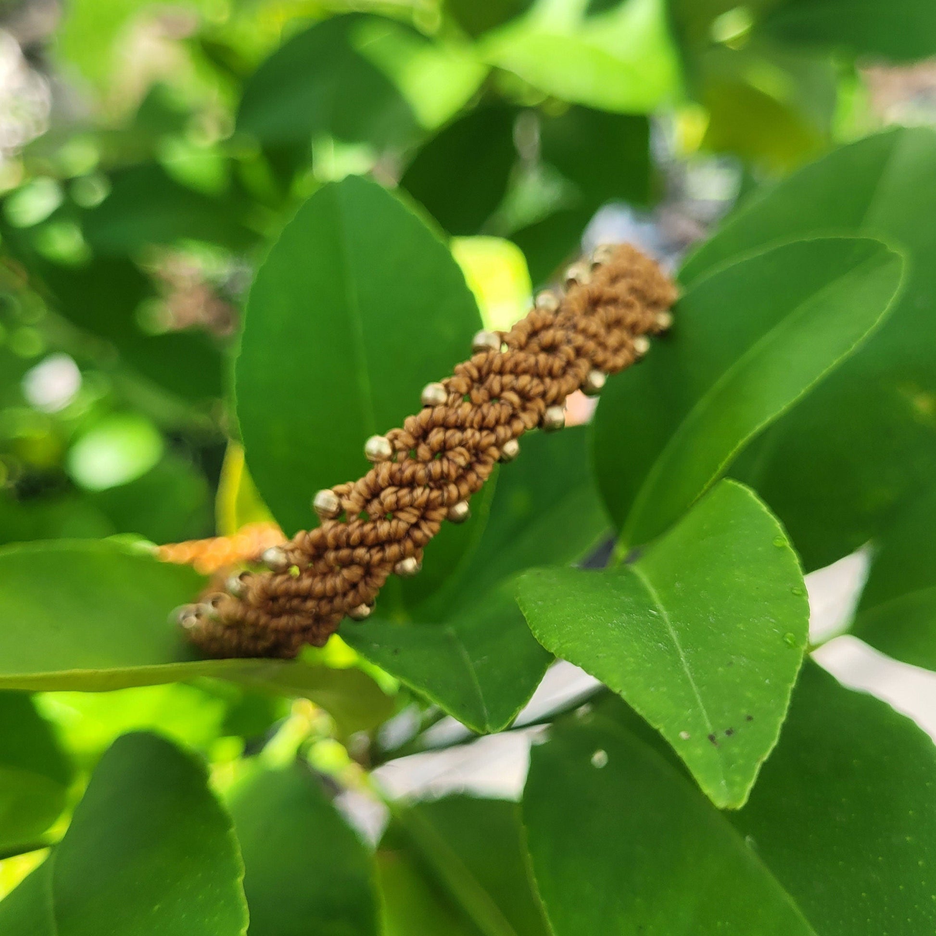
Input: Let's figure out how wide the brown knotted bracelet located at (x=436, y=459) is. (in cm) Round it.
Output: 1
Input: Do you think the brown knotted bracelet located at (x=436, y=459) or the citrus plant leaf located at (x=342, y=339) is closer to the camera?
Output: brown knotted bracelet
